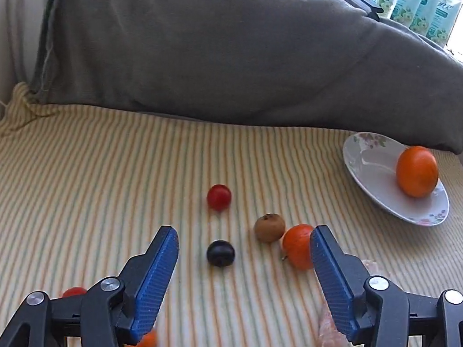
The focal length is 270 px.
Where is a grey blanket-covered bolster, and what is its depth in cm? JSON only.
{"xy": [250, 53], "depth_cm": 30.1}
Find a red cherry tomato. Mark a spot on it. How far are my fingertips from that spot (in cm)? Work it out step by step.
Where the fingertips would meet: at (244, 231), depth ≈ 13.1 cm
Red cherry tomato: at (219, 197), depth ≈ 25.5 cm
Ahead = object depth - fingertip depth = 25.5 - 13.1 = 12.4 cm
Right of the fingertips ≈ -2.4 cm
Down from the fingertips ≈ 0.0 cm
Straight-line distance = √(ahead² + right² + down²) = √(12.4² + (-2.4)² + 0.0²) = 12.6 cm
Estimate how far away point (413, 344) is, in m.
0.174
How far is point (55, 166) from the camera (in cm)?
24.9
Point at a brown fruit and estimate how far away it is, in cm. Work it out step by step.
Pixel: (269, 228)
Edges: (255, 235), (284, 221)
Size in the image = √((284 - 255)² + (235 - 221)²) = 32 px
Physical size ≈ 2.9 cm
Distance from the camera = focal length × physical size / size in the image = 270 × 2.9 / 32 = 24.5 cm
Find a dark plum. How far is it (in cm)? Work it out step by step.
Pixel: (221, 254)
Edges: (206, 253), (235, 253)
Size in the image = 235 - 206 = 29 px
Physical size ≈ 2.3 cm
Distance from the camera = focal length × physical size / size in the image = 270 × 2.3 / 29 = 21.4 cm
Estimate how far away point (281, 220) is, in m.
0.243
